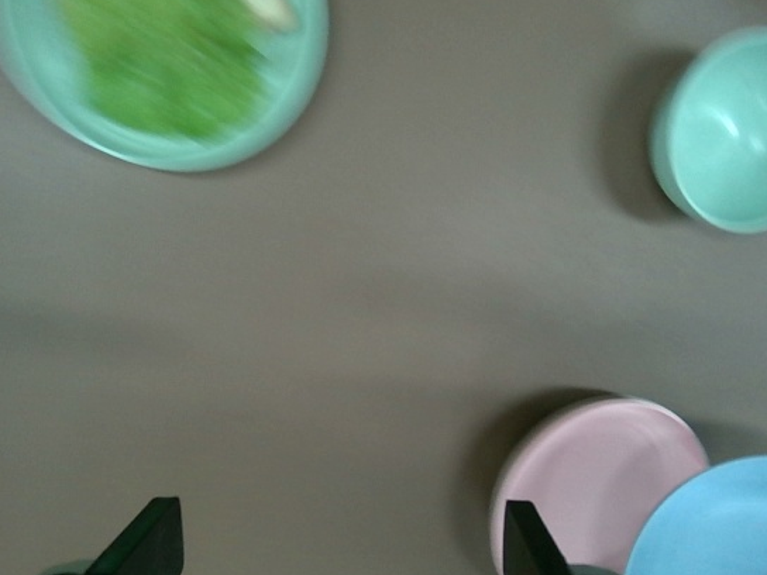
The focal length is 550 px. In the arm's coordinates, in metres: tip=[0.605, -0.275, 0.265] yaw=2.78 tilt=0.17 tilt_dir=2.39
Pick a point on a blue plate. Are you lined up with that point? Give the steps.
Blue plate: at (736, 534)
Going straight down, the gripper lands at: (311, 359)
Gap right in the picture: about 0.324 m
Gap up in the picture: about -0.147 m
Picture right, in the arm's axes = (cos(yaw), sin(yaw)) = (cos(2.78), sin(2.78)) = (-0.935, 0.354)
Picture up, in the arm's axes = (-sin(yaw), cos(yaw)) = (-0.354, -0.935)
Move = gap right * picture right + gap up * picture up = 0.324 * (-0.935, 0.354) + (-0.147) * (-0.354, -0.935) = (-0.251, 0.252) m
Goal = tip + move = (0.605, -0.275) + (-0.251, 0.252) = (0.354, -0.023) m
Distance to move = sqrt((-0.251)^2 + 0.252^2) = 0.356 m
Lined up (within 0.02 m)? 0.356 >= 0.02, so no
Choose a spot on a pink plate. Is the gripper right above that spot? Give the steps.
Pink plate: at (595, 468)
Going straight down, the gripper lands at: (311, 359)
Gap right in the picture: about 0.224 m
Gap up in the picture: about -0.098 m
Picture right, in the arm's axes = (cos(yaw), sin(yaw)) = (cos(2.78), sin(2.78)) = (-0.935, 0.354)
Picture up, in the arm's axes = (-sin(yaw), cos(yaw)) = (-0.354, -0.935)
Move = gap right * picture right + gap up * picture up = 0.224 * (-0.935, 0.354) + (-0.098) * (-0.354, -0.935) = (-0.175, 0.171) m
Goal = tip + move = (0.605, -0.275) + (-0.175, 0.171) = (0.430, -0.104) m
Distance to move = sqrt((-0.175)^2 + 0.171^2) = 0.245 m
Lined up (within 0.02 m)? 0.245 >= 0.02, so no
